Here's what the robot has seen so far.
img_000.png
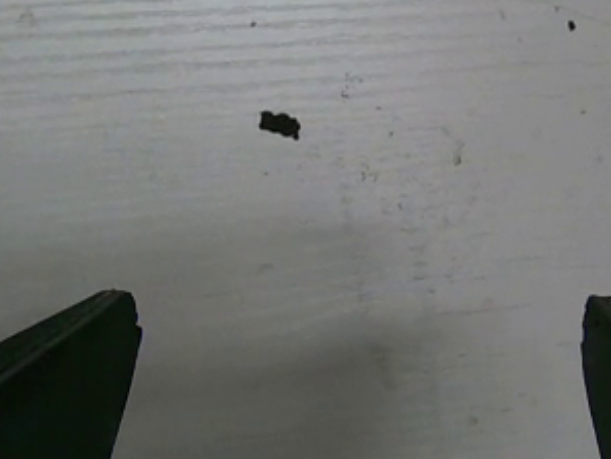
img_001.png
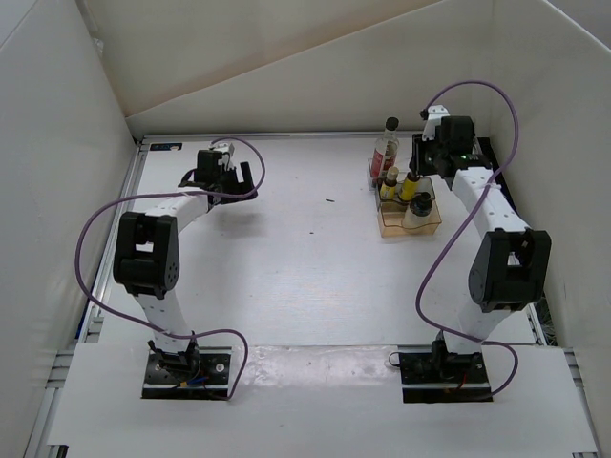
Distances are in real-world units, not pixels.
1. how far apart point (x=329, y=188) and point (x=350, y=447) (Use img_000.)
Close to 7.0 cm.
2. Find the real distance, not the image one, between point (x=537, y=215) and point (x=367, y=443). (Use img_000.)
It's about 7.8 cm.
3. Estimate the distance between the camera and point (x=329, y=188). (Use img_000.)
I'd estimate 20.8 cm.
